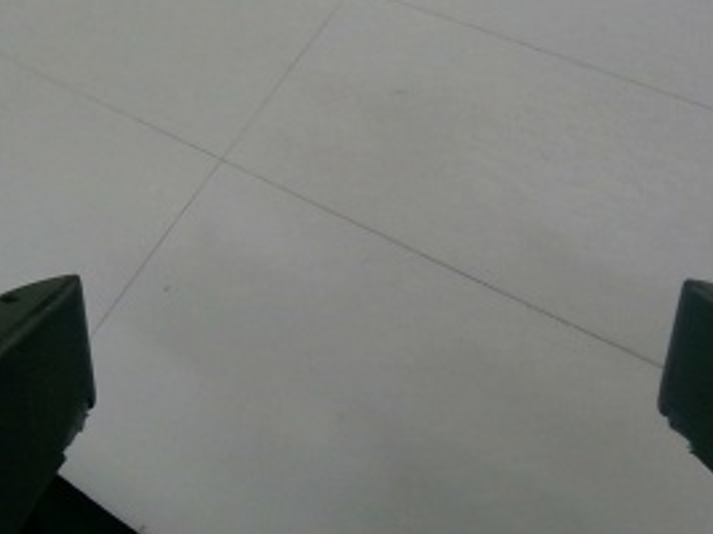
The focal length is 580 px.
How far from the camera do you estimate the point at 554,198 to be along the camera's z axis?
0.621 ft

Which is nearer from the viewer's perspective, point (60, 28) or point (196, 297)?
point (196, 297)

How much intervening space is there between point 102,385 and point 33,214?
0.226 feet

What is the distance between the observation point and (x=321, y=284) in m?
0.18

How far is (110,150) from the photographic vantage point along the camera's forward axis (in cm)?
20.3

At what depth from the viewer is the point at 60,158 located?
20.3cm

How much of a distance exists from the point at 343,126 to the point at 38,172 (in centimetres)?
11.0

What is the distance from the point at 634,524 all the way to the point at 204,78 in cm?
19.7

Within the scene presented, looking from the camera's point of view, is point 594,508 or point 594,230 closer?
point 594,508

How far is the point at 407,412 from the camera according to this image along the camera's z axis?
0.16 m

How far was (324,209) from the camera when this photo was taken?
7.50 inches

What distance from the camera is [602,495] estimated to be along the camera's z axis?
154 millimetres

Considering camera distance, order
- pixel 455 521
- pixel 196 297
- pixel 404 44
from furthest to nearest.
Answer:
pixel 404 44, pixel 196 297, pixel 455 521

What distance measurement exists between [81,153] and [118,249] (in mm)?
44

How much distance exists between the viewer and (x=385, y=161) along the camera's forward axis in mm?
197

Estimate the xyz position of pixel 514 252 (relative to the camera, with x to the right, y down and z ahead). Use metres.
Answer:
(0.048, -0.005, 0.182)

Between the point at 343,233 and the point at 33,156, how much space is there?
0.12 metres

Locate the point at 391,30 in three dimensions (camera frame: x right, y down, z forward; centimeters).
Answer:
(1.3, -8.9, 22.0)

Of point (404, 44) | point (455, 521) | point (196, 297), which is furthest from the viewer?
point (404, 44)

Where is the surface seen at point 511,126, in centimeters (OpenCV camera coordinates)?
(5.2, -4.8, 20.1)

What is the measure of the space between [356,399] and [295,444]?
21mm

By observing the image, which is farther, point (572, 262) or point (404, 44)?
point (404, 44)

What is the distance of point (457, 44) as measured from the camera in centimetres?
21.6
